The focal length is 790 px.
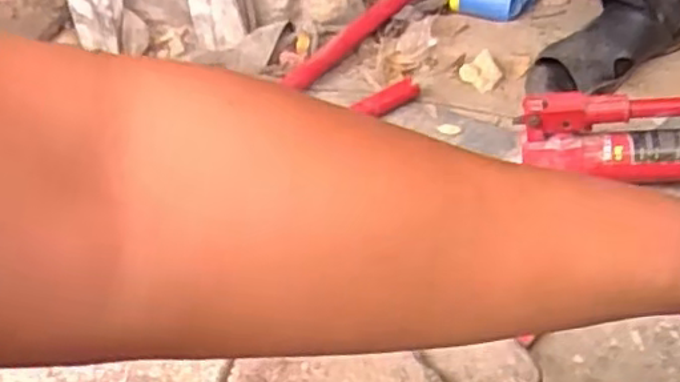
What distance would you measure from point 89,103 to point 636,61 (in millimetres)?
930

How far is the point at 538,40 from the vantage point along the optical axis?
1170 mm

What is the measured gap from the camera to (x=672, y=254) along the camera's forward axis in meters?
0.302

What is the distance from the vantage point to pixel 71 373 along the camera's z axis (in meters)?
0.791

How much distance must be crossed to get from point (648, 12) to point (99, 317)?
3.107 feet

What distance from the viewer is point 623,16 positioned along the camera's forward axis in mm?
1024

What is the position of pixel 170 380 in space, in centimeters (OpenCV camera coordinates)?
(-16.0, 18.1, 77.5)

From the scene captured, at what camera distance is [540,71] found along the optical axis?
107.2 cm

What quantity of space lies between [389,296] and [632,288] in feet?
0.343

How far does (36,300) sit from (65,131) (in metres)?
0.048

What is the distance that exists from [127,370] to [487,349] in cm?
34.7

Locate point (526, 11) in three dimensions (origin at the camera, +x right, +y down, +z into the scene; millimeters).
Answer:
(292, -281, 1216)

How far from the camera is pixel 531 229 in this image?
285 millimetres

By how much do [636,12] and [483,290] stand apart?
2.793ft

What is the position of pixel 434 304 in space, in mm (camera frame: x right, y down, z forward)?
(34, 40, 279)

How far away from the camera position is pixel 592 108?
83.4cm

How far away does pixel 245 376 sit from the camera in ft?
2.518

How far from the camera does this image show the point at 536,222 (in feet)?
0.937
